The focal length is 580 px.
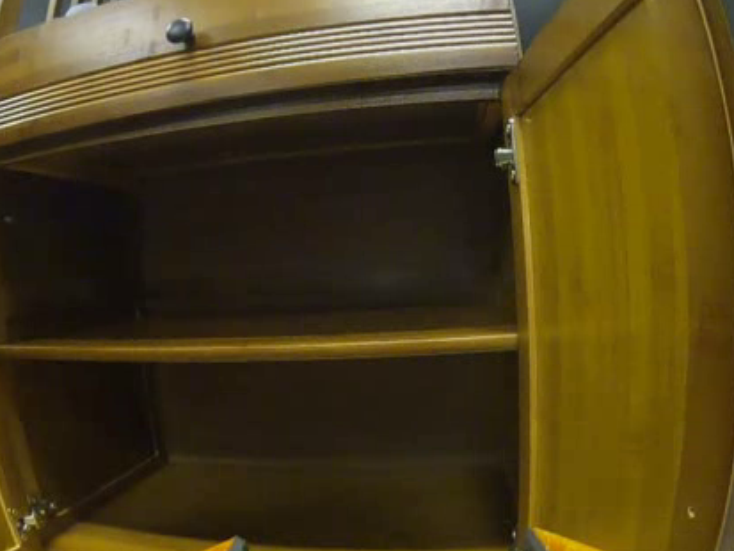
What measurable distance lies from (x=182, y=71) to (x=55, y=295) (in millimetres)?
402

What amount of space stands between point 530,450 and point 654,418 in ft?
0.78

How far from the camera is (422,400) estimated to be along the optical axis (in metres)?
0.88

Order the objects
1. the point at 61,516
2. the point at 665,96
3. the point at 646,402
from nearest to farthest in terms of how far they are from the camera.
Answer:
the point at 665,96 → the point at 646,402 → the point at 61,516

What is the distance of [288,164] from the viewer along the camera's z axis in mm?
885

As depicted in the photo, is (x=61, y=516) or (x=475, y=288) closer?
(x=61, y=516)

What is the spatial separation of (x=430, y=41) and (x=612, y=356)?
1.084ft

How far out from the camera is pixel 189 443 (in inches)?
37.06

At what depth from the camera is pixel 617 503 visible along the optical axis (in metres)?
0.25

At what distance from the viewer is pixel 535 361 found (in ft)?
1.38

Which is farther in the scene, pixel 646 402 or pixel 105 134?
pixel 105 134

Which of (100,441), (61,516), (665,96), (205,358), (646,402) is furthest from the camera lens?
(100,441)

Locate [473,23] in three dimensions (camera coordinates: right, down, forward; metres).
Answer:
(0.091, -0.242, 0.435)

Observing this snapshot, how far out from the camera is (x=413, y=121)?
546 millimetres

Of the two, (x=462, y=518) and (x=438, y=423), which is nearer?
(x=462, y=518)

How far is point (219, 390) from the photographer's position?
3.049ft

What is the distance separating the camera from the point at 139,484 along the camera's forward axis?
2.667 feet

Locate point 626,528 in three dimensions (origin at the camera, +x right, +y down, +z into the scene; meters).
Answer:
(0.126, 0.139, 0.230)

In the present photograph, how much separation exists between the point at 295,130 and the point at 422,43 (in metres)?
0.17

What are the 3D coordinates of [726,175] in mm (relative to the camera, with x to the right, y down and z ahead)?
(112, -36, 150)

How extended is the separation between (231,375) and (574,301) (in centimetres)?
72.1

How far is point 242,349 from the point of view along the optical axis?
0.48 m
